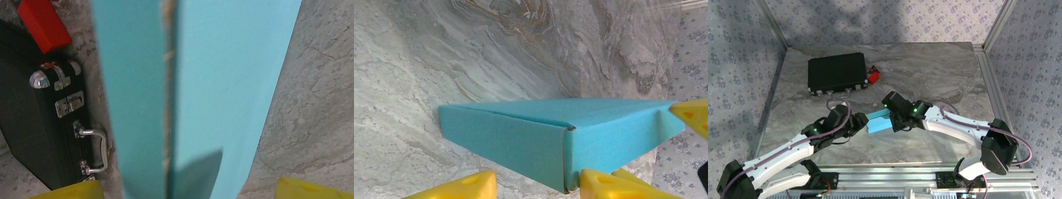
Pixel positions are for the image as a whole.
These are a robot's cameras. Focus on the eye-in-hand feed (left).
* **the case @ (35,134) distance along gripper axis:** 0.218 metres
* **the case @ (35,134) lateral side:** left
